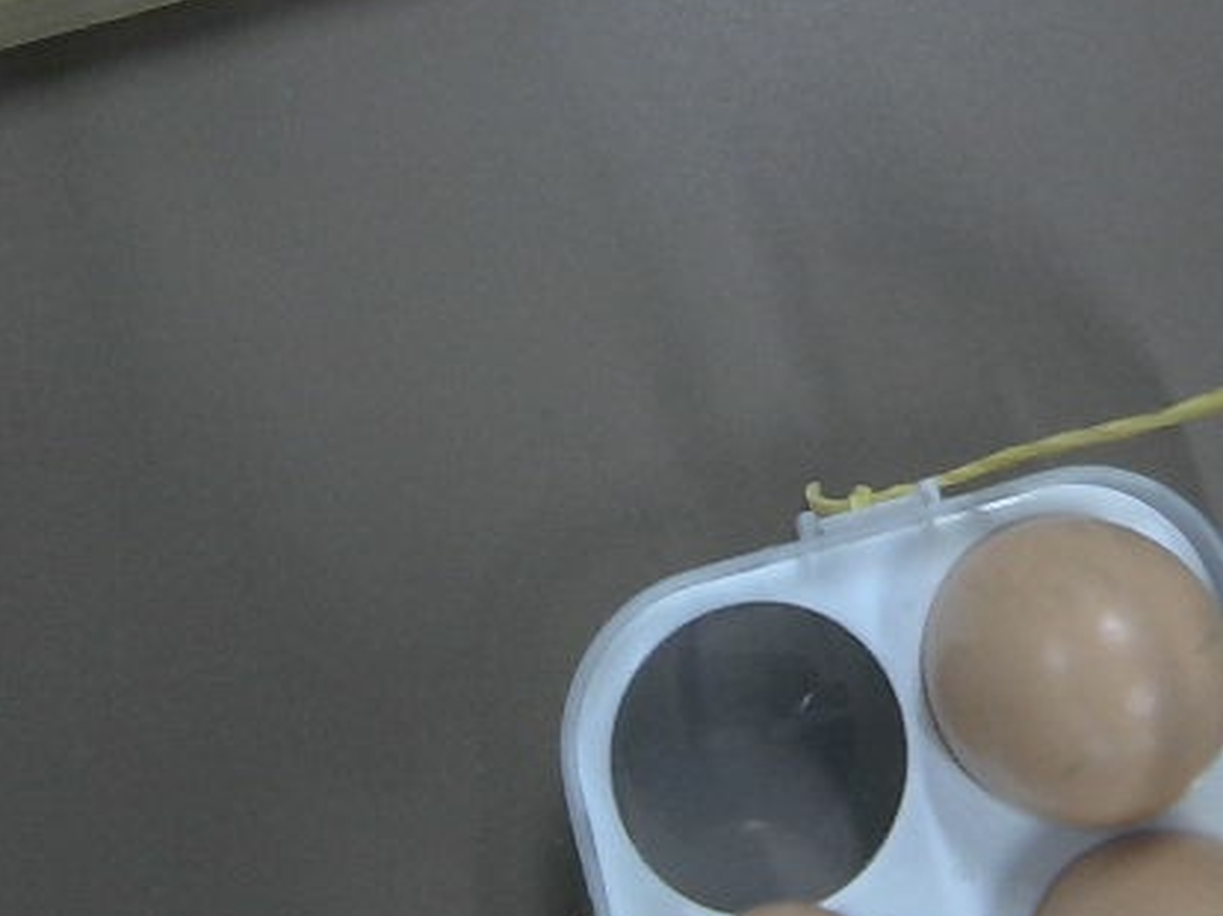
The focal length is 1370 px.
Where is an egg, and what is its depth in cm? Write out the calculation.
Pixel: (1079, 669)
Edge pixels: (1033, 812), (1127, 529)
Size in pixels = √((1127 − 1033)² + (812 − 529)²) = 298 px
Real size ≈ 4.0 cm
Depth = focal length × real size / size in pixels = 1370 × 4.0 / 298 = 18.4 cm
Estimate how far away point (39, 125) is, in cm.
23.8
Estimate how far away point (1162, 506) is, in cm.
20.8
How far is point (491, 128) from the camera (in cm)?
24.7
